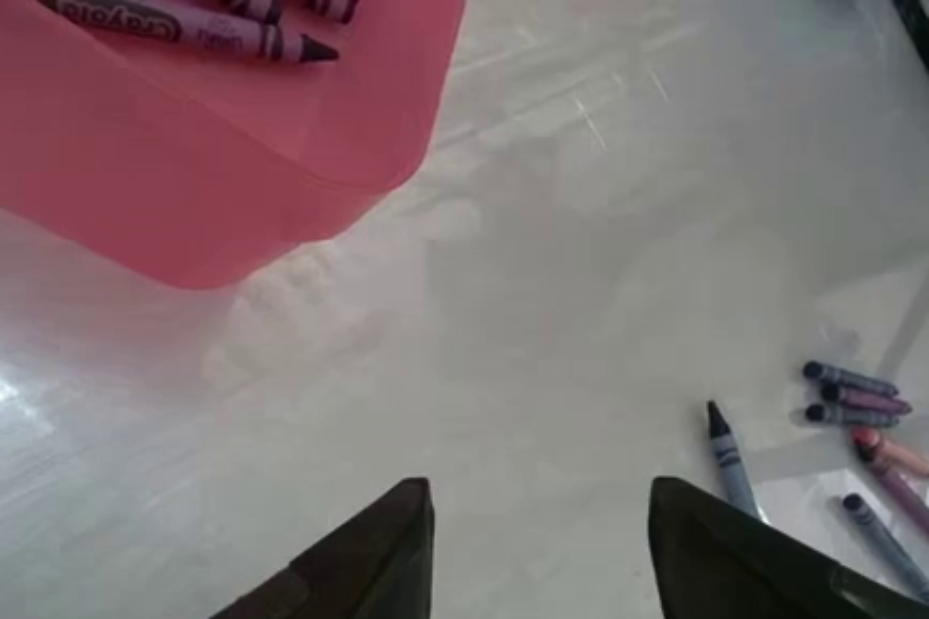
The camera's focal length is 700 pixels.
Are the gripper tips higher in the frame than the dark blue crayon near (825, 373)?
No.
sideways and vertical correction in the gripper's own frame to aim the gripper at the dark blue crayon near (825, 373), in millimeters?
Go 153 mm to the right and 49 mm down.
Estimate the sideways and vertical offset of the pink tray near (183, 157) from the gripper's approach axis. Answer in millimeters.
The in-plane displacement from the gripper axis to the pink tray near (183, 157) amounts to 57 mm to the left and 53 mm up.
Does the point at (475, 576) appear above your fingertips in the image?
No.
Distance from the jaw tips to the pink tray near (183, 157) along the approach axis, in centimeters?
1.9 cm from the fingertips.
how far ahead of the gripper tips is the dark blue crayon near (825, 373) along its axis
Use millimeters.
212 mm in the pointing direction.
